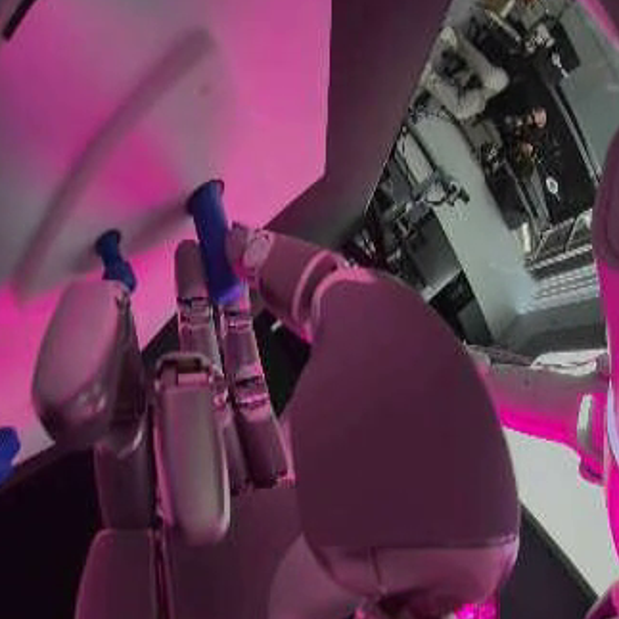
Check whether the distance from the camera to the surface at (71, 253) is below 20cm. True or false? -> true
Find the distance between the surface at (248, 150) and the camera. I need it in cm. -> 12cm
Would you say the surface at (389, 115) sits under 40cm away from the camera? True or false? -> true
